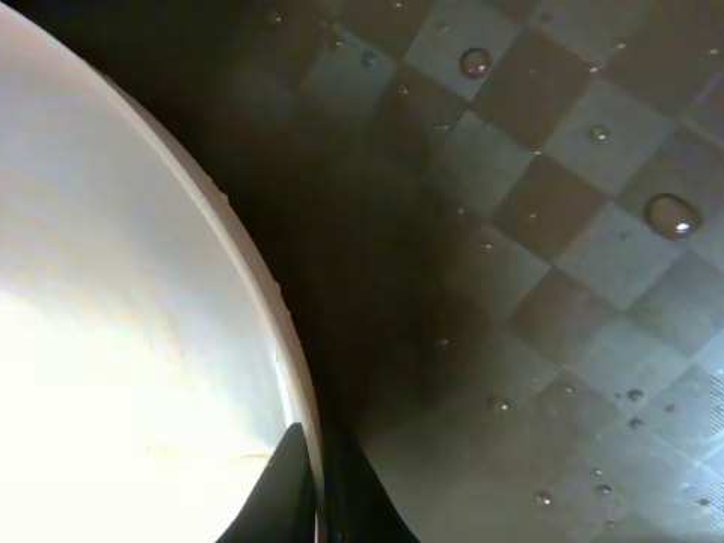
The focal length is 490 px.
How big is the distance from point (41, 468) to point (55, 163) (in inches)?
3.20

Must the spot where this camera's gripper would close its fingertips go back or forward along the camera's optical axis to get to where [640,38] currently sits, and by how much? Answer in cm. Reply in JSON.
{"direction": "back", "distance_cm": 2.2}

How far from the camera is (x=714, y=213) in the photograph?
0.249ft

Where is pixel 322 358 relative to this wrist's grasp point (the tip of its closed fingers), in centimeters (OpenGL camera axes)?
(0.0, 1.7, -0.5)

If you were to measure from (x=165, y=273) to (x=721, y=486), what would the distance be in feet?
0.359

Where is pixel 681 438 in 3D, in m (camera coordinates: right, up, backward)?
(0.053, -0.028, -0.086)

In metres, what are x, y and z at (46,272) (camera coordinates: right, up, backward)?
(-0.076, 0.000, -0.111)

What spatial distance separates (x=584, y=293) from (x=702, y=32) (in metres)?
0.040

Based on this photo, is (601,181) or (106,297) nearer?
(601,181)

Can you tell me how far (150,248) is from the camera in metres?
0.102

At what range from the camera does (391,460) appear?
0.102m

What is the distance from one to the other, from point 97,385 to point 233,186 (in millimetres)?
63

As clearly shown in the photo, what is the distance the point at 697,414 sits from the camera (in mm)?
84

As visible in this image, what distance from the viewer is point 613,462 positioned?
0.294ft

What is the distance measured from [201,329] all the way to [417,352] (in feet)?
0.151

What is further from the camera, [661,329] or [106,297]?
[106,297]

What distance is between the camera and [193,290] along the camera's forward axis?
0.102m

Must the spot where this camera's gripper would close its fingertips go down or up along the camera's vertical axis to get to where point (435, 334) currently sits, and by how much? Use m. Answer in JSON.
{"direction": "up", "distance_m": 0.023}

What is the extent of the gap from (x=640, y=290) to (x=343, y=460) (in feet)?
0.178

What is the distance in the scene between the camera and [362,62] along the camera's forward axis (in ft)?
0.272

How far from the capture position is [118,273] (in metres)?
0.106

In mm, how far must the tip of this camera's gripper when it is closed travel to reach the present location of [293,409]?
9

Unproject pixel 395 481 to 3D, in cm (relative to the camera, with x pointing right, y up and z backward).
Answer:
(0.7, -4.4, -10.3)

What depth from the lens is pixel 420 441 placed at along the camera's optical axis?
0.099 m
